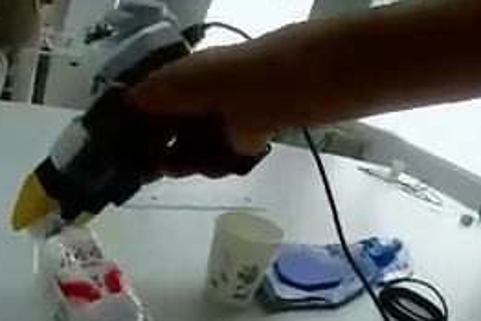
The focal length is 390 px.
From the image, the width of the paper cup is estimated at 58 mm.
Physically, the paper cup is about 100 mm in length.
